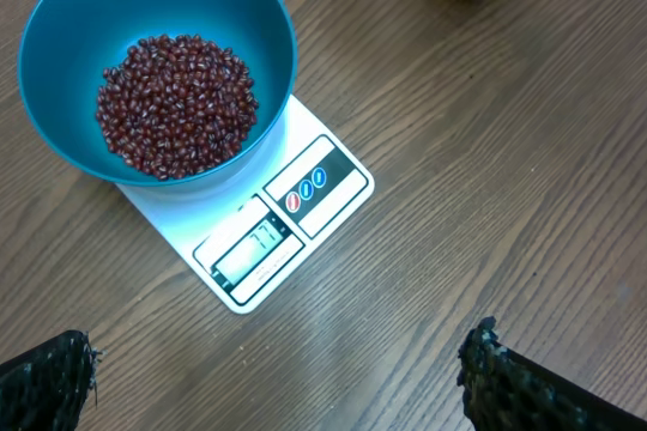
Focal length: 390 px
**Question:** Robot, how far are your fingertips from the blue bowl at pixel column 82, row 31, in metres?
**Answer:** 0.276 metres

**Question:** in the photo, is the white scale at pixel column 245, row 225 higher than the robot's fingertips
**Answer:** yes

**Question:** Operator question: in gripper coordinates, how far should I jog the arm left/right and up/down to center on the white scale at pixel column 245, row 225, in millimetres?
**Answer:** 28 millimetres to the left, then 65 millimetres down

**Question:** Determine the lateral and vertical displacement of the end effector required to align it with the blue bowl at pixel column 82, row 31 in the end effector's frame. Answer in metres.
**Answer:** 0.139 metres to the left, then 0.070 metres up

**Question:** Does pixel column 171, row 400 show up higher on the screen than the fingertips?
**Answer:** no

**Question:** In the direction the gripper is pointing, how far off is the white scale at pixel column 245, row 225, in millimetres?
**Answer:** 193 millimetres

